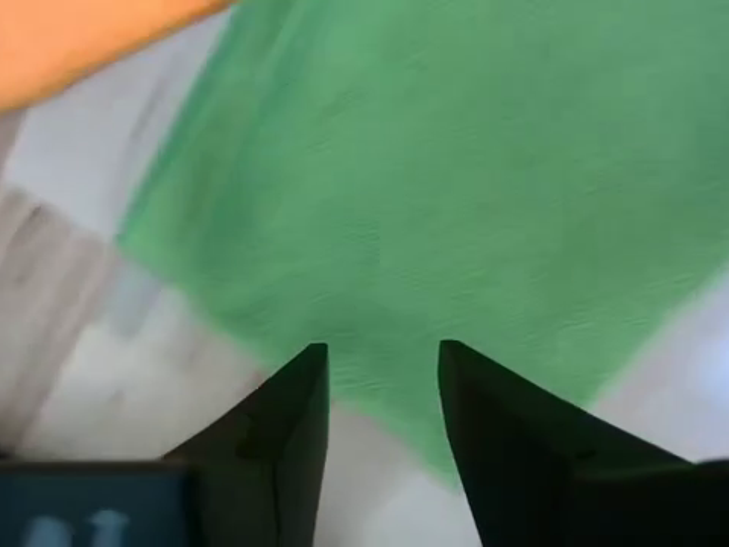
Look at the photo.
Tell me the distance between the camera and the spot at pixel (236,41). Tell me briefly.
The spot at pixel (236,41) is at a depth of 133mm.
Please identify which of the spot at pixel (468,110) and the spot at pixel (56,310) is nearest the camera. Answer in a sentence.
Of the spot at pixel (468,110) and the spot at pixel (56,310), the shallower in depth is the spot at pixel (468,110).
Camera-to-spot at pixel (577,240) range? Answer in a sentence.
From where the picture was taken, the spot at pixel (577,240) is about 155mm away.
